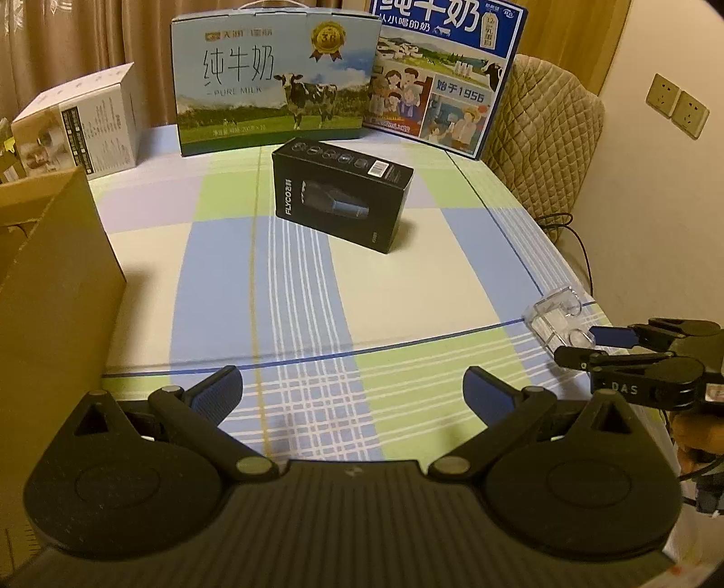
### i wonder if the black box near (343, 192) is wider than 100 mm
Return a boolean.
false

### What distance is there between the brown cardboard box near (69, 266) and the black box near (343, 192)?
235 mm

